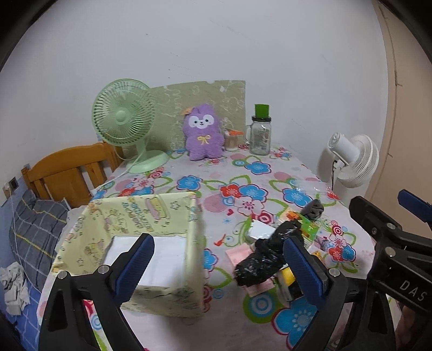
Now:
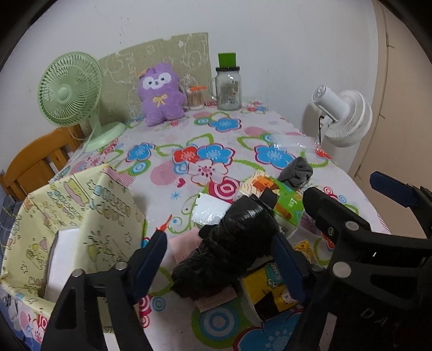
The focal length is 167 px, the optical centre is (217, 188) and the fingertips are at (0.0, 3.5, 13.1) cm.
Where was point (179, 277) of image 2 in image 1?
[241, 271]
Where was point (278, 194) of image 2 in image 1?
[301, 223]
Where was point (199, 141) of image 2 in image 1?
[239, 181]
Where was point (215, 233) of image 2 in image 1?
[267, 243]
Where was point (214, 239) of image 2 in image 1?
[268, 246]
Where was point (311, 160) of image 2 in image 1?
[324, 200]
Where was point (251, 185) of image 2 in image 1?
[285, 216]
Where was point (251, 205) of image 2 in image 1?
[291, 226]
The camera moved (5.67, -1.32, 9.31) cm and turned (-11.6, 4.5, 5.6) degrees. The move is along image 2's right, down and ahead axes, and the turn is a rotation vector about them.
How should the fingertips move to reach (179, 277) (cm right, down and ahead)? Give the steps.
In image 1: (241, 271)
Lens distortion: too large to triangulate
Estimated depth ~ 12.1 cm
Right of the camera ~ -3.1 cm
Down from the camera ~ 7.3 cm
Offset = (right, down, depth) - fingertips = (-3.1, 7.3, 12.1) - (0.0, 3.5, 13.1) = (-3.1, 3.8, -1.0) cm
Is that point where the fingertips would close? no
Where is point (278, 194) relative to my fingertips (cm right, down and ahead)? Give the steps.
In image 1: (301, 223)
Lens distortion: too large to triangulate
Estimated depth ~ 16.6 cm
Right of the camera ~ 6.3 cm
Down from the camera ~ 0.6 cm
Offset = (right, down, depth) - fingertips = (6.3, 0.6, 16.6) - (0.0, 3.5, 13.1) = (6.3, -2.9, 3.5) cm
Is that point where the fingertips would close? no
